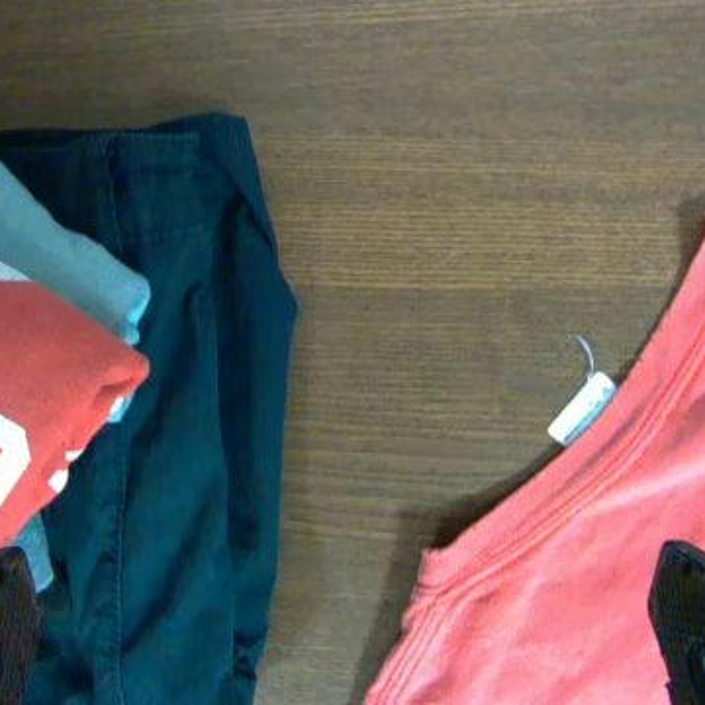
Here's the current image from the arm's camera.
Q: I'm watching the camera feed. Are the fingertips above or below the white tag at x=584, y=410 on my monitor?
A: The fingertips appear below the white tag at x=584, y=410 in the frame.
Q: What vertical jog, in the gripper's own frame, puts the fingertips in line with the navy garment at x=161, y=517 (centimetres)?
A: It's 8.4 centimetres down.
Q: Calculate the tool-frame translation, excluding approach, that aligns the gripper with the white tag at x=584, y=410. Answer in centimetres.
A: Move 9.8 centimetres to the right and 6.4 centimetres down.
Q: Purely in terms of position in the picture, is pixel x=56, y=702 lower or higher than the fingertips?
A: In the picture, pixel x=56, y=702 appears lower than the fingertips.
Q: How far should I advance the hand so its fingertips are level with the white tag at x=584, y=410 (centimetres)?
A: 15.4 centimetres along the approach axis.
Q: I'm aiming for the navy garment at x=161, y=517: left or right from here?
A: Confirmed: left.
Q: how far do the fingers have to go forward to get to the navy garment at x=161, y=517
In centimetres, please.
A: It's 11.1 centimetres.
